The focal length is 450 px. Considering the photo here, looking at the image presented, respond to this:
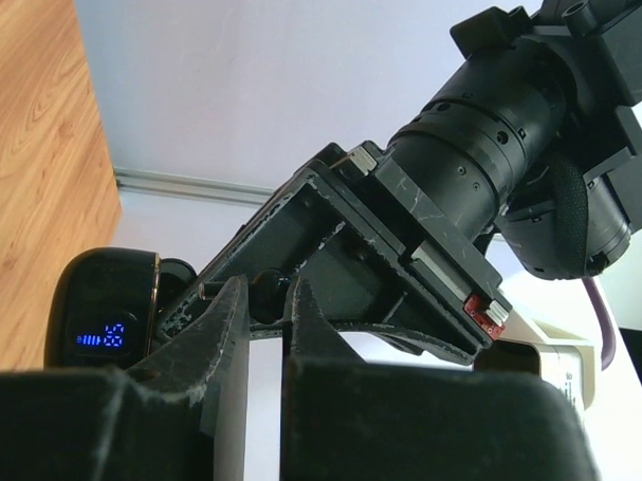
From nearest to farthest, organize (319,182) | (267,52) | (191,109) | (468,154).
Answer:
(319,182) < (468,154) < (267,52) < (191,109)

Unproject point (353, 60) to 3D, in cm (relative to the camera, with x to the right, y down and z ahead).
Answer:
(4.6, -26.3, 66.7)

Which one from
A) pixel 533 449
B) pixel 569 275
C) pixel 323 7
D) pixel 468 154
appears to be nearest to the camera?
pixel 533 449

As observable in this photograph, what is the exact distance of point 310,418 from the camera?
0.032m

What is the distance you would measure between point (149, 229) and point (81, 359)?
0.716 meters

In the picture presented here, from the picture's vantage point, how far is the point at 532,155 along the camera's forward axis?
8.37 inches

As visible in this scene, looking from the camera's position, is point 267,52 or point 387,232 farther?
point 267,52

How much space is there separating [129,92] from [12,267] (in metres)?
0.360

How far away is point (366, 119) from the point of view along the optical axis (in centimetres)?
74.7

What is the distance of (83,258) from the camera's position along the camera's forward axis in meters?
0.137

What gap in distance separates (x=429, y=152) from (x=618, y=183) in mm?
104

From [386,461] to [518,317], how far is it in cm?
17.6

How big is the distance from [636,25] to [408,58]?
50.6 centimetres

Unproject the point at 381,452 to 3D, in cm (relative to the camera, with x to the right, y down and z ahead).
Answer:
(0.4, 1.4, 3.1)

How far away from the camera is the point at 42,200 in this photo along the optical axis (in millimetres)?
511

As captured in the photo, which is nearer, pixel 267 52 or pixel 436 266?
pixel 436 266

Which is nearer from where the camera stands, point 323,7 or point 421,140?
point 421,140

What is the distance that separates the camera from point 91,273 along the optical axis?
13.5cm

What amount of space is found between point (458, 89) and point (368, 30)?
47.1cm

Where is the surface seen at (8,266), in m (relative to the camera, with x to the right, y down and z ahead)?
(-0.334, 0.028, 0.455)

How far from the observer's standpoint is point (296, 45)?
648 millimetres

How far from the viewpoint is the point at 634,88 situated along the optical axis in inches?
7.98

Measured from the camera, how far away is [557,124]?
0.721 feet
